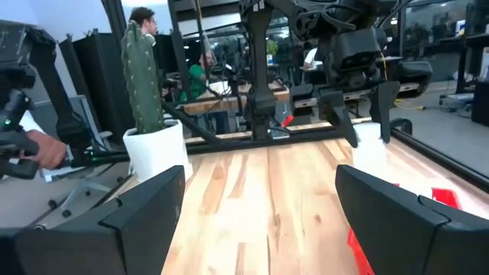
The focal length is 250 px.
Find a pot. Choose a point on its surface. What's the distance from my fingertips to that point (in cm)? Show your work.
Where the fingertips would meet: at (267, 177), depth ≈ 10.9 cm
Pot: at (157, 149), depth ≈ 53.8 cm
Ahead = object depth − fingertip depth = 53.8 − 10.9 = 42.9 cm
Right of the fingertips ≈ -19.7 cm
Down from the fingertips ≈ 1.2 cm
Distance = √(ahead² + right² + down²) = √(42.9² + (-19.7)² + 1.2²) = 47.2 cm
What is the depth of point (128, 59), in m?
0.51
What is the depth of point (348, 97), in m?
0.35
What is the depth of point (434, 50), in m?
4.08
